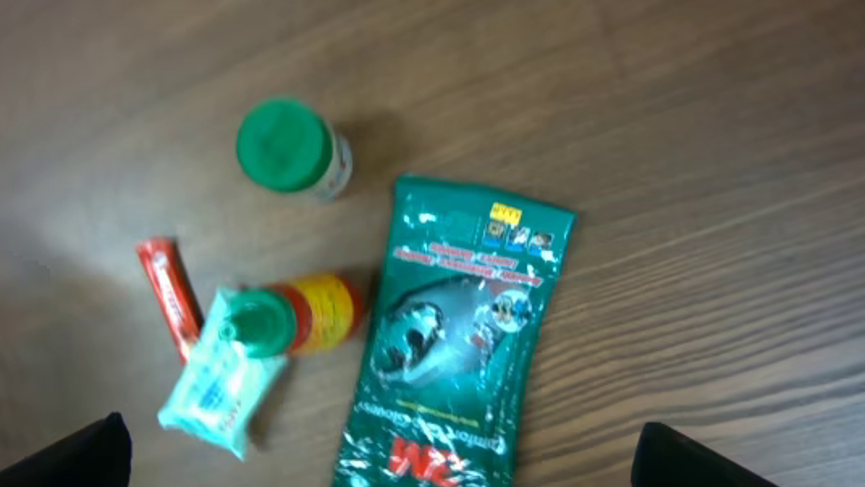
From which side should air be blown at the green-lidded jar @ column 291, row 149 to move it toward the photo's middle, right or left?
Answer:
left
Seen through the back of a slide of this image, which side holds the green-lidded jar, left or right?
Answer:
right
